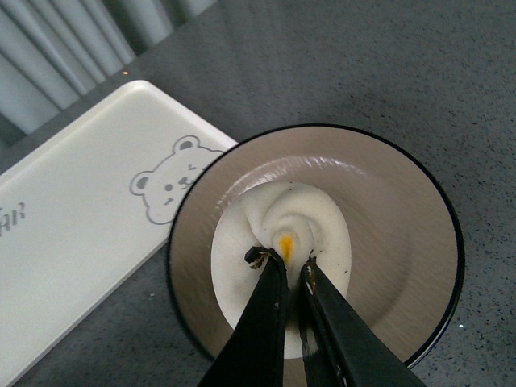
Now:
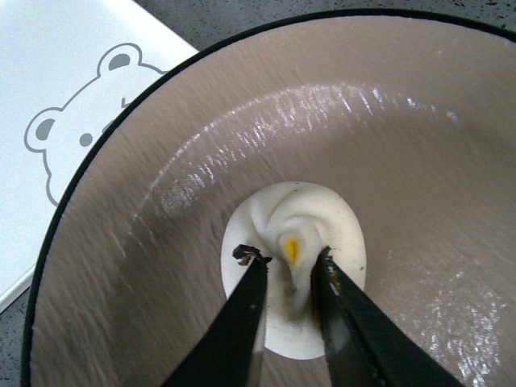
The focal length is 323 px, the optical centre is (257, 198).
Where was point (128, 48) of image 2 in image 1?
[191, 138]
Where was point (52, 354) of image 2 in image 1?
[181, 270]
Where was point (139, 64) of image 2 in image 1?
[198, 146]
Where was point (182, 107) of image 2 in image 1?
[233, 166]
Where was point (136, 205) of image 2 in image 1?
[213, 211]
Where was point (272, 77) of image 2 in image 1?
[275, 153]
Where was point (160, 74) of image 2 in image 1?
[210, 152]
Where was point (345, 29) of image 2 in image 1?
[305, 132]
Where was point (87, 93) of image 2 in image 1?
[167, 162]
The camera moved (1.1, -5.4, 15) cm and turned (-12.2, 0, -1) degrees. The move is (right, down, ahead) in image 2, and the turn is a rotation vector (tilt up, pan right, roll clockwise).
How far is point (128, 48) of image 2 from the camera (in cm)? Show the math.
Match in image 1: (191, 138)
Lens distortion: small
With the camera's turn undone = (191, 138) rotated by (12.2, 0, 1) degrees = (188, 61)
Parallax in x = 188 - 128 = 60 px
Pixels from centre = 188 - 257 = -69 px
Depth = (focal length × move right - pixels from centre × move ahead) / parallax = (323 × 1.1 - (-69) × 15) / 60 = (355.3 - (-1035)) / 60 = 1390.3 / 60 = 23.2 cm
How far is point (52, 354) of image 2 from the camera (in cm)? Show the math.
Match in image 1: (181, 270)
Lens distortion: small
With the camera's turn undone = (181, 270) rotated by (12.2, 0, 1) degrees = (182, 199)
Parallax in y = 199 - 354 = -155 px
Pixels from centre = 199 - 198 = 1 px
Depth = (focal length × move down - pixels from centre × move ahead) / parallax = (323 × (-5.4) - 1 × 15) / (-155) = (-1744.2 - 15) / (-155) = -1759.2 / (-155) = 11.3 cm
